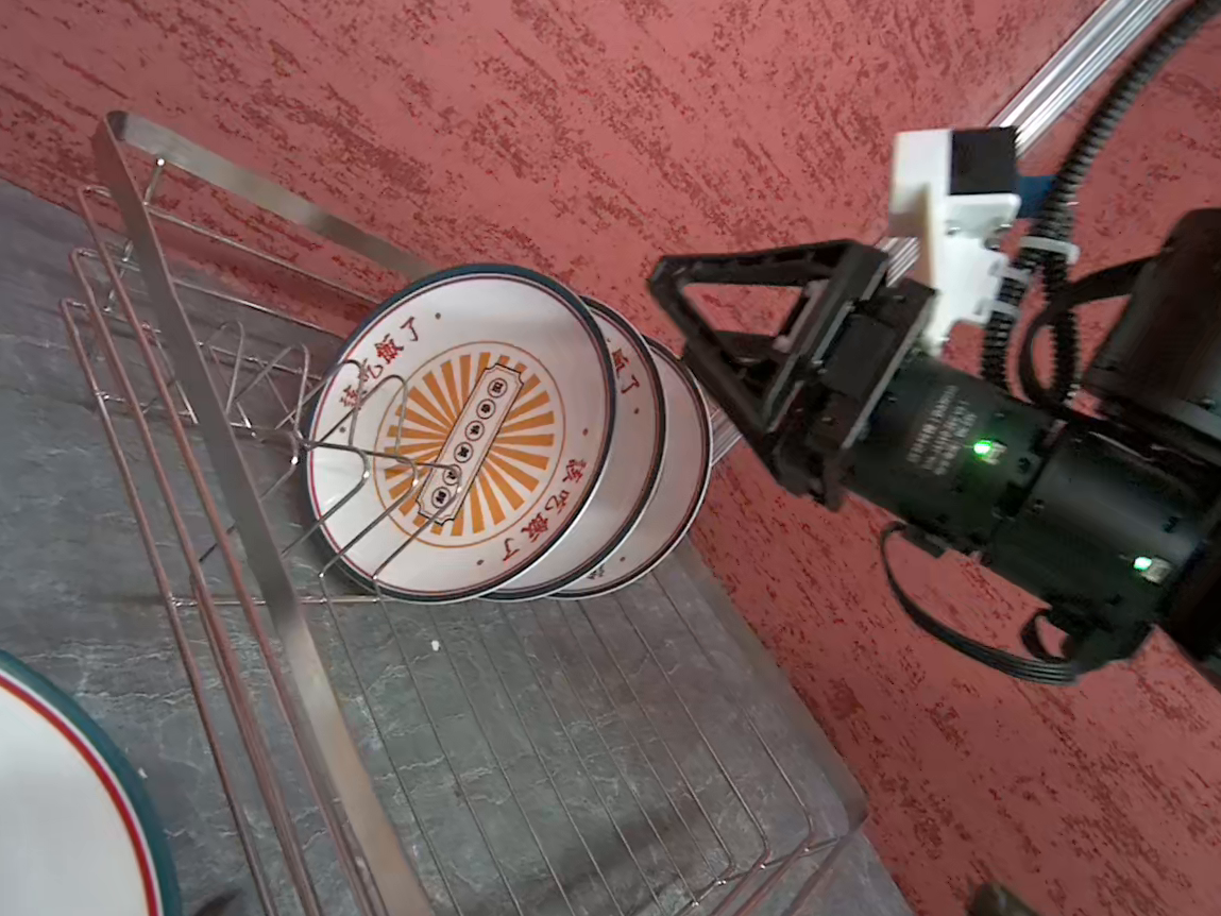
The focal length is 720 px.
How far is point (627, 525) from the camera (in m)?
0.40
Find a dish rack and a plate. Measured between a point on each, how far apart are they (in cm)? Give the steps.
Dish rack: pixel (535, 824), depth ≈ 37.8 cm
Plate: pixel (463, 411), depth ≈ 39.3 cm
Difference across the image ≈ 20.9 cm
Depth difference = 39.3 − 37.8 = 1.5 cm
Distance = √(difference across the image² + depth difference²) = √(20.9² + 1.5²) = 21.0 cm
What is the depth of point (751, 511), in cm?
89.7
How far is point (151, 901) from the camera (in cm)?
20.2
